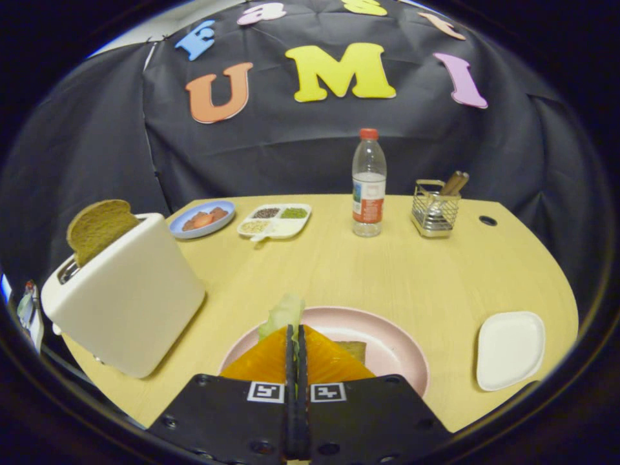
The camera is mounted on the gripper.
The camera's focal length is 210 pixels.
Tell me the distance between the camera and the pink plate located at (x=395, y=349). 0.175 meters.
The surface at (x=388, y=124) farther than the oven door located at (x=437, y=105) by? I can't tell, because I don't see any oven door.
